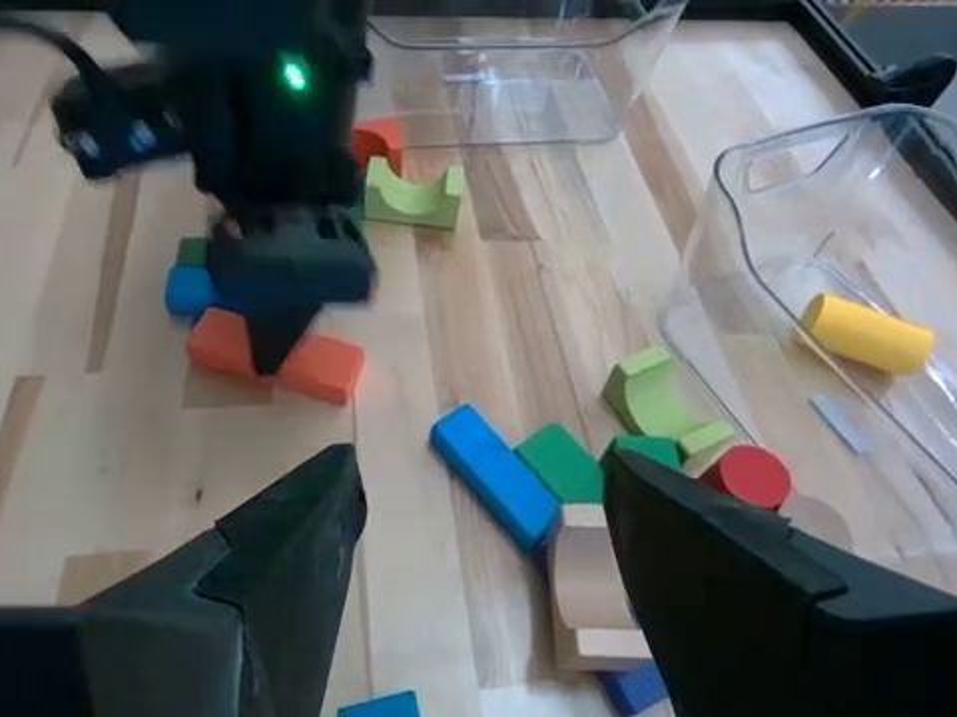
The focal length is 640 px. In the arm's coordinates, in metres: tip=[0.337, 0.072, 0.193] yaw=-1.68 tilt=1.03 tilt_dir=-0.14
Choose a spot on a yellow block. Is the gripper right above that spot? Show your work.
Yellow block: pixel (864, 335)
Going straight down, the gripper lands at: (425, 704)
Offset right in the picture: about 0.248 m
Offset up in the picture: about 0.186 m
Picture right, in the arm's axes = (cos(yaw), sin(yaw)) = (cos(-1.68), sin(-1.68)) = (-0.109, -0.994)
Picture up, in the arm's axes = (-sin(yaw), cos(yaw)) = (0.994, -0.109)
Move = offset right * picture right + offset up * picture up = 0.248 * (-0.109, -0.994) + 0.186 * (0.994, -0.109) = (0.158, -0.267) m
Goal = tip + move = (0.337, 0.072) + (0.158, -0.267) = (0.495, -0.195) m
Length of the move = sqrt(0.158^2 + (-0.267)^2) = 0.310 m
Lined up (within 0.02 m)? 0.310 >= 0.02, so no
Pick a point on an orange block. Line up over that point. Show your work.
Orange block: pixel (377, 136)
Going straight down, the gripper lands at: (425, 704)
Offset right in the picture: about -0.037 m
Offset up in the picture: about 0.334 m
Picture right, in the arm's axes = (cos(yaw), sin(yaw)) = (cos(-1.68), sin(-1.68)) = (-0.109, -0.994)
Picture up, in the arm's axes = (-sin(yaw), cos(yaw)) = (0.994, -0.109)
Move = offset right * picture right + offset up * picture up = -0.037 * (-0.109, -0.994) + 0.334 * (0.994, -0.109) = (0.336, 0.000) m
Goal = tip + move = (0.337, 0.072) + (0.336, 0.000) = (0.673, 0.072) m
Length of the move = sqrt(0.336^2 + 0.000^2) = 0.336 m
Lined up before moving (within 0.02 m)? 0.336 >= 0.02, so no
